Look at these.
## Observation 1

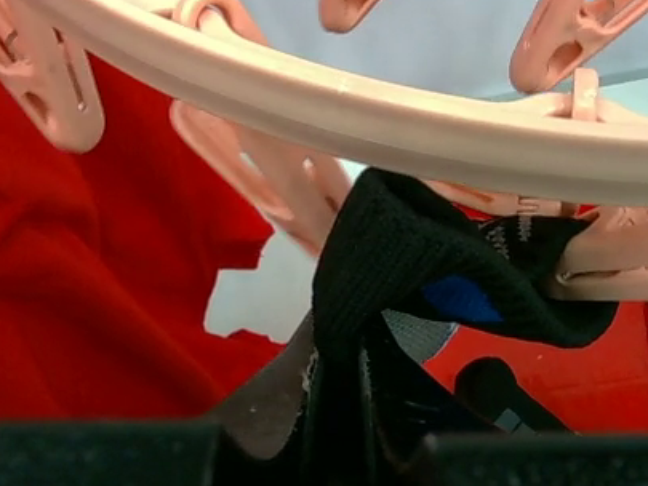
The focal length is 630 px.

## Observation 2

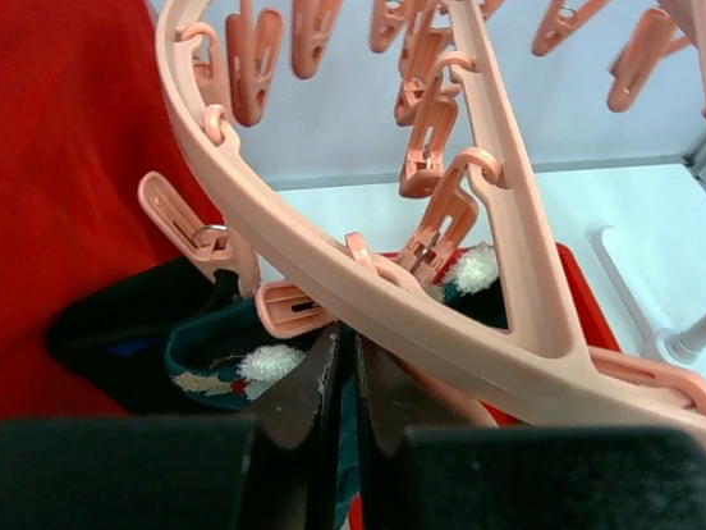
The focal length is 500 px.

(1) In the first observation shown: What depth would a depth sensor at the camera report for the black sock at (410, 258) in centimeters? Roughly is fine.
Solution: 10 cm
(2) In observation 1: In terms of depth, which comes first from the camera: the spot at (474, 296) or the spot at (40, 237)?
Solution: the spot at (474, 296)
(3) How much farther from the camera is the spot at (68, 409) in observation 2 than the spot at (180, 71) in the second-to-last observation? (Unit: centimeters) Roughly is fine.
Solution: 11 cm
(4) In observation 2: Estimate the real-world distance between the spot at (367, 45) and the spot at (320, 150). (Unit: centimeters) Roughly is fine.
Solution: 16 cm
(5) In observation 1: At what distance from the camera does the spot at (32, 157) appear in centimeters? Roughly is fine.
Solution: 23 cm
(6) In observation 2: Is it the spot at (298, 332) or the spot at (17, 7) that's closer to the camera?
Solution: the spot at (298, 332)
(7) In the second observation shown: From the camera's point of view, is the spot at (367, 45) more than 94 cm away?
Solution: no
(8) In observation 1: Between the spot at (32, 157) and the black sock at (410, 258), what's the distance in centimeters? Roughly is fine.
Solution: 18 cm
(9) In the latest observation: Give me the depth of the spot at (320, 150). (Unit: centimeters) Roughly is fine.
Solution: 68 cm
